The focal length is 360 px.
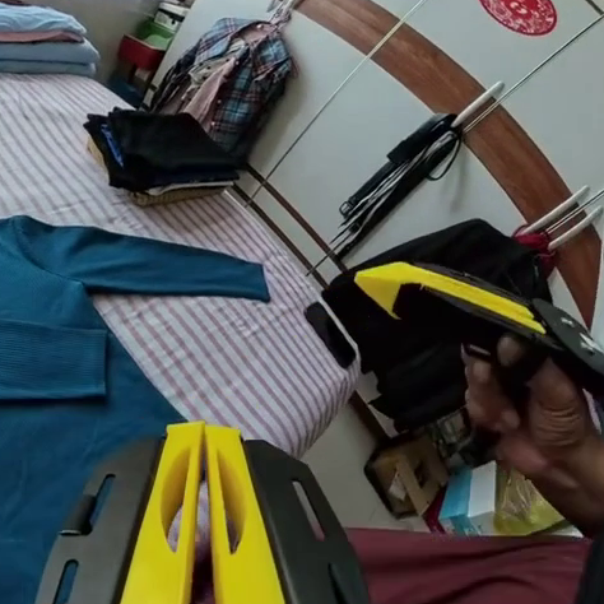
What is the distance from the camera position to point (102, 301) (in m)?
0.669

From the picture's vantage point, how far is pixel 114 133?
2.892ft

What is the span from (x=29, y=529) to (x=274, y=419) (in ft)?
1.812

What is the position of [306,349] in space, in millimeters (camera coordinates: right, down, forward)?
(13, 130, 1011)

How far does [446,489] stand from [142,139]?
2243 millimetres

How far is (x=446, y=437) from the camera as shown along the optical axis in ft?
7.031

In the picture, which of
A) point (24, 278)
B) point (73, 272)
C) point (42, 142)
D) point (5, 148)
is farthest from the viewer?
point (42, 142)

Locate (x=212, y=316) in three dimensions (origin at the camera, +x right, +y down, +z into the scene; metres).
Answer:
(-0.210, 0.030, 0.842)

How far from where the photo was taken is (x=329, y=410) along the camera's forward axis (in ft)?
3.097

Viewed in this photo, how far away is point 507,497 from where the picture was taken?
156.9 centimetres

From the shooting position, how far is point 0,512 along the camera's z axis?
313 mm

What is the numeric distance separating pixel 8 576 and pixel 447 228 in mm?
1801

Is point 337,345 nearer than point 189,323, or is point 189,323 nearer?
point 189,323

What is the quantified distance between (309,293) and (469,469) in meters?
1.628

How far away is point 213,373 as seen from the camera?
74.1cm

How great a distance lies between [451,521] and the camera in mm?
1692

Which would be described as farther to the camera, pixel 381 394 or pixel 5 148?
pixel 381 394

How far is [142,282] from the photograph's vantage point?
764mm

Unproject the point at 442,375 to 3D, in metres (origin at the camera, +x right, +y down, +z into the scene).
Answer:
(0.657, 0.292, 1.624)

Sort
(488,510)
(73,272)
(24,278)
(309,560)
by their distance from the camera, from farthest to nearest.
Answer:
(488,510) → (73,272) → (24,278) → (309,560)

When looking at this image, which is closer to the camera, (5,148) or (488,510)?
(5,148)

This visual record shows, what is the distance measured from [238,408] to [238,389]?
0.048 m

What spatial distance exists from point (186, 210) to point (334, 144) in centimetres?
100.9
